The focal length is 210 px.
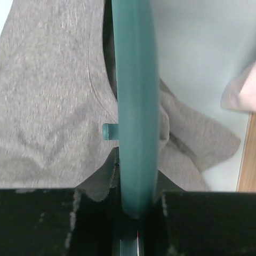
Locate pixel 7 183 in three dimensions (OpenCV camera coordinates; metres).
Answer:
(-0.144, 0.065, 0.246)

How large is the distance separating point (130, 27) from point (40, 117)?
218 mm

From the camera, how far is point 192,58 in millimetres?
313

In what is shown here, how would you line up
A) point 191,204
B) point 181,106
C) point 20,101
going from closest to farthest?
point 191,204 → point 20,101 → point 181,106

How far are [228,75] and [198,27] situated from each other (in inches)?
3.44

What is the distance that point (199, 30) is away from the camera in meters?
0.311

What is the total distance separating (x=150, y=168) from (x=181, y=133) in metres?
0.220

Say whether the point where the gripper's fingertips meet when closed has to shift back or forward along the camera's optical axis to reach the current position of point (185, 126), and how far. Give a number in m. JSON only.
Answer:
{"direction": "forward", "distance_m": 0.129}

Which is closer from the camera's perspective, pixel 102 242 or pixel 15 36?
pixel 102 242

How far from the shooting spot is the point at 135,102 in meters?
0.064

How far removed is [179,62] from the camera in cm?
31.1

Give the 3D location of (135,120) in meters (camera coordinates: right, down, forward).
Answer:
(0.002, -0.002, 0.065)

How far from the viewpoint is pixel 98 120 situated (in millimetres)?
257

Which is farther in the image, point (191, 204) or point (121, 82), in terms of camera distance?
point (121, 82)

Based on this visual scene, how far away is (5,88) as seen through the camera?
250 mm

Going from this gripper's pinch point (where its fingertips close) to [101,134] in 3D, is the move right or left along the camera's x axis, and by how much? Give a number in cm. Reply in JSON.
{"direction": "left", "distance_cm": 3.4}

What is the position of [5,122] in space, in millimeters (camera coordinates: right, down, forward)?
(-147, -7, 250)

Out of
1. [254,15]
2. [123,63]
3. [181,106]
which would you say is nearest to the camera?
[123,63]

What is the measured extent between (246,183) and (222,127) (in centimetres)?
10.1

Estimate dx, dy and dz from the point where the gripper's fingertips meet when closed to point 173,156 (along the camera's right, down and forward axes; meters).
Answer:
(0.063, 0.023, 0.141)

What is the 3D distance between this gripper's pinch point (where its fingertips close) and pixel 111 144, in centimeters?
12.1

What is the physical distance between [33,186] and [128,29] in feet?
0.792

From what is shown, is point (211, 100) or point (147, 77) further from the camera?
point (211, 100)

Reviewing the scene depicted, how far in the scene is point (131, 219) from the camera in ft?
0.238

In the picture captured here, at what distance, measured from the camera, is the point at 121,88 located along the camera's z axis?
6.5cm

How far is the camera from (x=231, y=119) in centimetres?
32.9

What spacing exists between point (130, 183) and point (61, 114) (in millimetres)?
202
